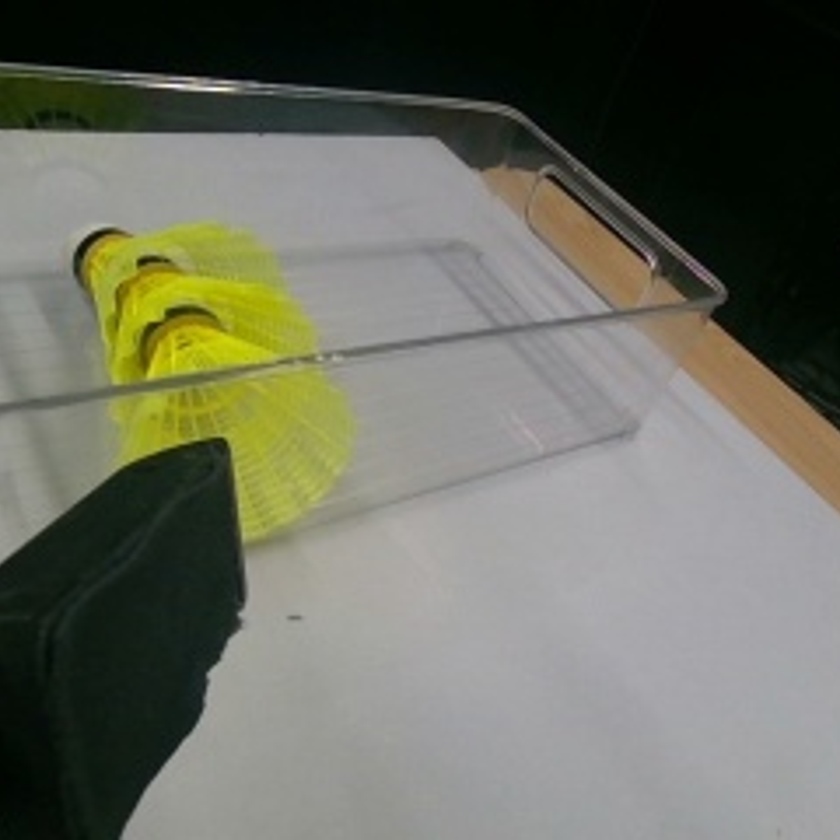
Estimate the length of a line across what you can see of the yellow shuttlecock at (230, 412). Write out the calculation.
Actual size ≈ 10.5 cm
Endpoints: (185, 224), (260, 537)
Apparent size = √((260 - 185)² + (537 - 224)²) = 322 px
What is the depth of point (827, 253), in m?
1.817
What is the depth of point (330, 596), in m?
0.232
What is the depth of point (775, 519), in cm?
33.1
